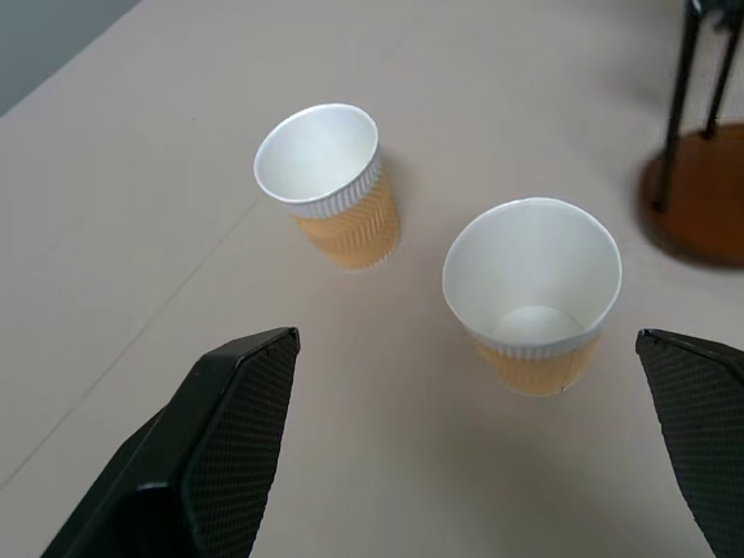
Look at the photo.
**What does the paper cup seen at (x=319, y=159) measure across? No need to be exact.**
0.06m wide.

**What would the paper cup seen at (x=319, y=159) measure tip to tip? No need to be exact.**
I'd guess 0.10m.

